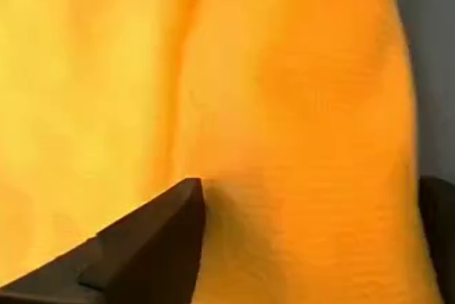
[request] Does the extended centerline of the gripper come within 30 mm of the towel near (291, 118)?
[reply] yes
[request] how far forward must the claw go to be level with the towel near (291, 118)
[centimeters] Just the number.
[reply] 1.0
